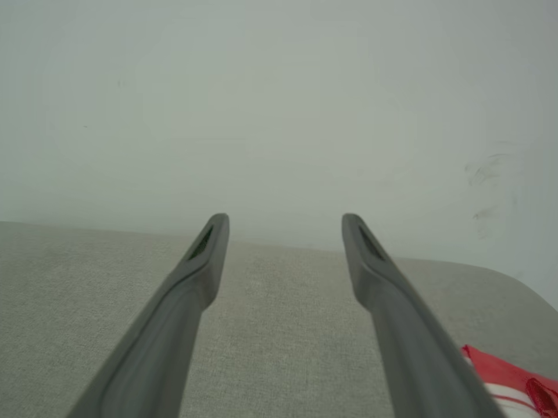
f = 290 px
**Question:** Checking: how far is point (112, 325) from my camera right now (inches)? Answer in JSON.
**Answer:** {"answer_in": 11.4}

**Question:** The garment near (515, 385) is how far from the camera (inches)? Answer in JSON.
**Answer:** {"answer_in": 8.6}

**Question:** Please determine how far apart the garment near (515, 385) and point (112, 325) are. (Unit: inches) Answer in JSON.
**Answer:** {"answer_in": 14.6}

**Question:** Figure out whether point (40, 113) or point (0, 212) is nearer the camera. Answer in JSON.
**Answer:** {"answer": "point (40, 113)"}

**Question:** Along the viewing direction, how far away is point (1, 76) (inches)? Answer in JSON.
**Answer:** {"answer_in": 23.9}

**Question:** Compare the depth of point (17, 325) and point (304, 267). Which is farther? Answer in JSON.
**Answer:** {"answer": "point (304, 267)"}

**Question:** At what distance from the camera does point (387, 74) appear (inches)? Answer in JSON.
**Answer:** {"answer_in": 19.6}

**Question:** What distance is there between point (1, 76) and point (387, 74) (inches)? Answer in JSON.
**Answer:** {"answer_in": 32.6}

